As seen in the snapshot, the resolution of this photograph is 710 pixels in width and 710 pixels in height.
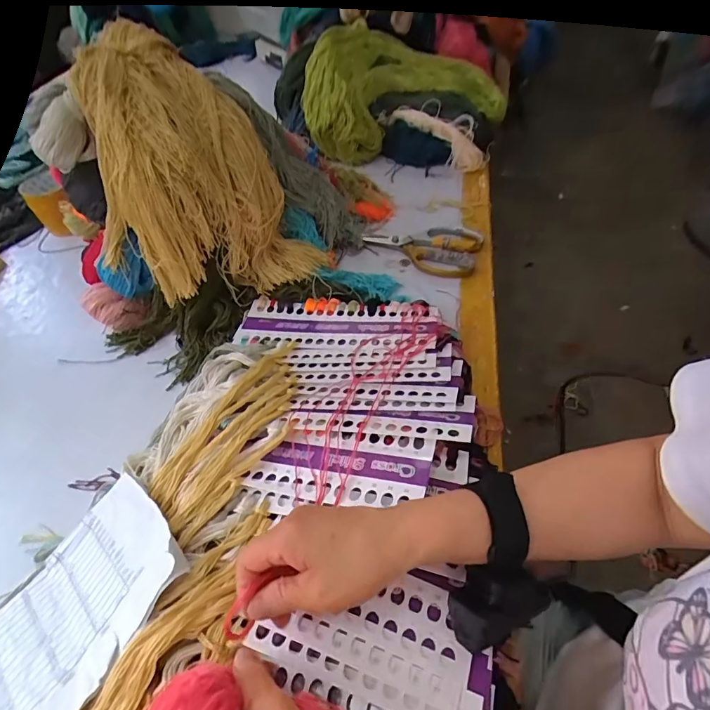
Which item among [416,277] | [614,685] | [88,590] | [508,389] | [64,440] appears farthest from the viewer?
[508,389]

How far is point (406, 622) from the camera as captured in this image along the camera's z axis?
0.30 metres

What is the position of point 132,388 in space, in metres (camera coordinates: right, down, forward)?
(-0.277, 0.041, 0.534)

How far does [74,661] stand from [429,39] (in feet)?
4.62

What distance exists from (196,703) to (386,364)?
0.31m

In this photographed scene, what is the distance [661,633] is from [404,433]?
0.682ft

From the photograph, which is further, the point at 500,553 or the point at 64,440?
the point at 64,440

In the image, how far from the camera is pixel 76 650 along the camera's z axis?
1.047 feet

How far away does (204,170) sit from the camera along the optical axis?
1.615 feet

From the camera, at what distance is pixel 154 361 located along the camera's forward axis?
553 millimetres

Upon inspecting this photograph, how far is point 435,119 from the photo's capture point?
2.956 feet

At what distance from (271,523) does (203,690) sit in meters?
0.13

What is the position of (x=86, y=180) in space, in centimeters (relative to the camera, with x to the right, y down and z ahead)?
(-32.0, -20.8, 51.0)

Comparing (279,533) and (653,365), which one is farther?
(653,365)

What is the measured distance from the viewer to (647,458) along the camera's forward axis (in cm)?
31.1

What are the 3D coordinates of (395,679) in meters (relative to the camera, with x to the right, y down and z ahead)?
(0.026, 0.207, 0.274)

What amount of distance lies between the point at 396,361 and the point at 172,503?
10.01 inches

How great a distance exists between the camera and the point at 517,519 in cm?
28.4

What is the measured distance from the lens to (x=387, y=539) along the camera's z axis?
267 mm

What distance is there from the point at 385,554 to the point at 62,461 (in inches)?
15.84

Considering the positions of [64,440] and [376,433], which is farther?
[64,440]

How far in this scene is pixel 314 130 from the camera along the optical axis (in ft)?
2.82

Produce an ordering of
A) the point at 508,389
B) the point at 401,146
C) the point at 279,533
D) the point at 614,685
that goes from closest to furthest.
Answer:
the point at 279,533 → the point at 614,685 → the point at 401,146 → the point at 508,389
